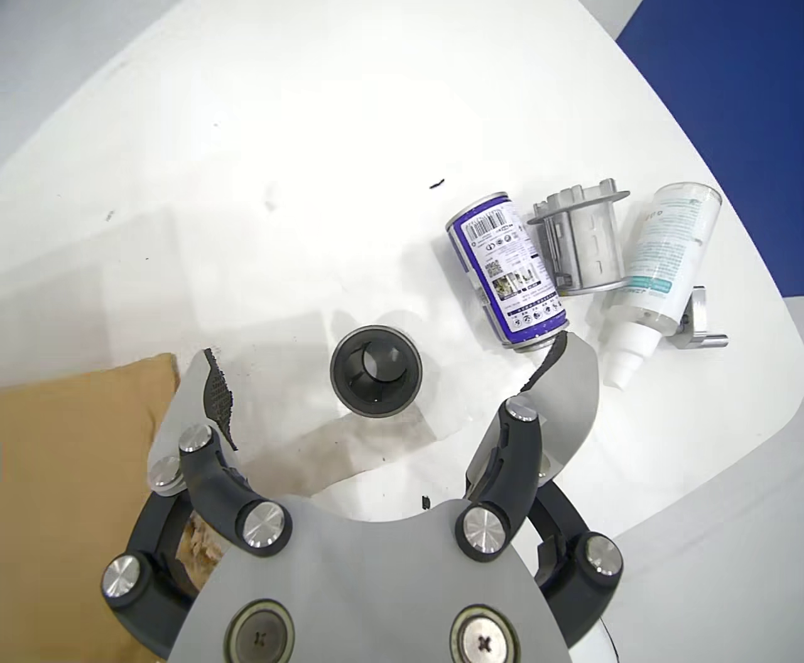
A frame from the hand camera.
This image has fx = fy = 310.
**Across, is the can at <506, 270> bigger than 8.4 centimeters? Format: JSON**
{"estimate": false}

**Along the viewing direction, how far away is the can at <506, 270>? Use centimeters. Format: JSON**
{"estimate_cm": 18.0}

